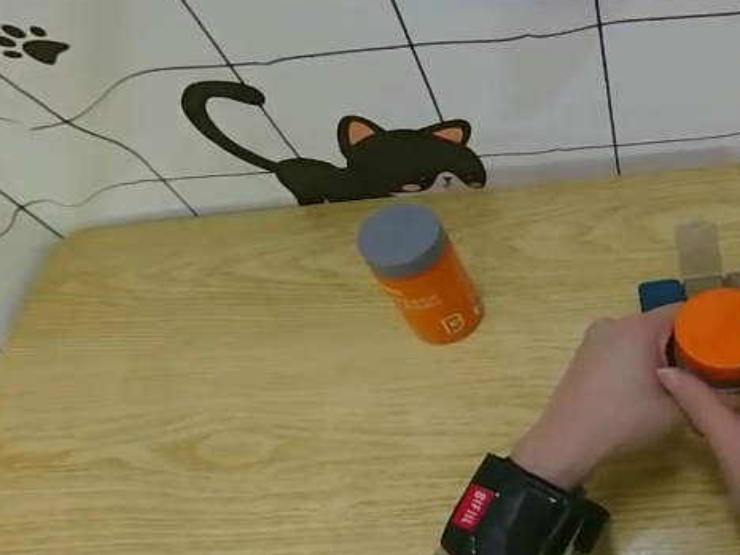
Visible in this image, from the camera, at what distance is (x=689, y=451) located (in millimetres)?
404

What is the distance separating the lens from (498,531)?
0.356 meters

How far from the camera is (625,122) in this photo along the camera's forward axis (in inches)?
20.25

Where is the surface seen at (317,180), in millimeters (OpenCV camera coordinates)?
(-39, -84, 623)

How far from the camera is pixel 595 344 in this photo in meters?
0.379

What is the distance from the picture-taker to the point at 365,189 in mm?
626

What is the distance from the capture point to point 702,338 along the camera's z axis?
0.349 meters

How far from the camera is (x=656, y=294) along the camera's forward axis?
18.47 inches

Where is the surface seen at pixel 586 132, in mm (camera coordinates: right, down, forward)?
(153, -117, 527)

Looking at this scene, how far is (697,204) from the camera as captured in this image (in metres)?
0.523

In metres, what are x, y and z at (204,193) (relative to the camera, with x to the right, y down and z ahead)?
(-0.127, -0.075, 0.661)

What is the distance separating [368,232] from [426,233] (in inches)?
1.33

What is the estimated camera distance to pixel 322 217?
2.154 ft

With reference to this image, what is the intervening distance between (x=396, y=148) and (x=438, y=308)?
0.156 meters
